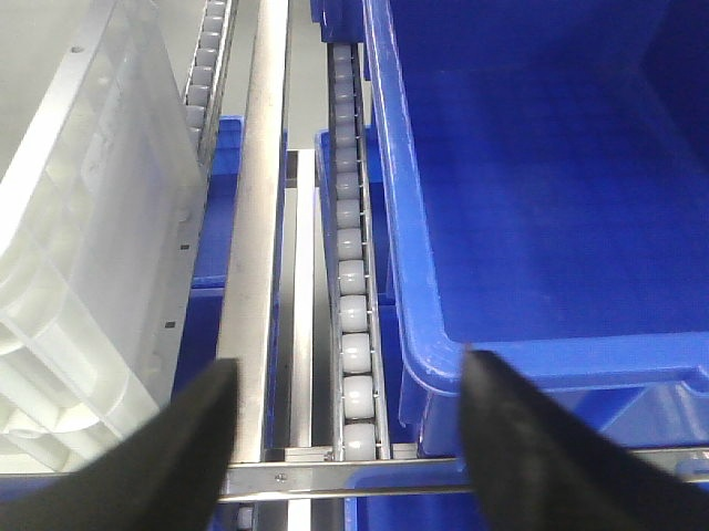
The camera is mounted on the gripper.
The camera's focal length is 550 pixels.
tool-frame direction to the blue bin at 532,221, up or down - down
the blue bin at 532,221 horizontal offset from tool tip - 16.2 cm to the right
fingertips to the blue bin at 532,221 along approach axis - 35.9 cm
